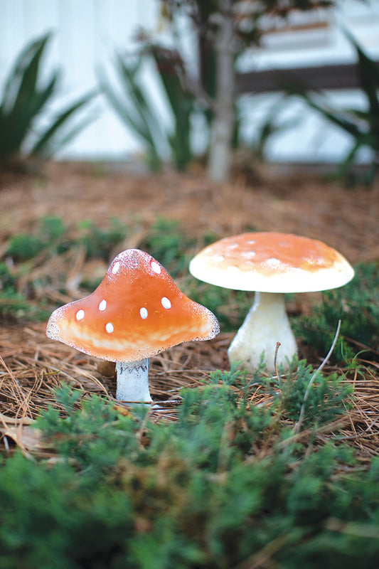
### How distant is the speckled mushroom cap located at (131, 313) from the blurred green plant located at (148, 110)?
49.7 inches

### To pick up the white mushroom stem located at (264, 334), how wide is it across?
3.1 inches

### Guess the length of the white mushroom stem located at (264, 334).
4.4 inches

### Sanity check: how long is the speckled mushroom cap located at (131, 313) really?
6.9 inches

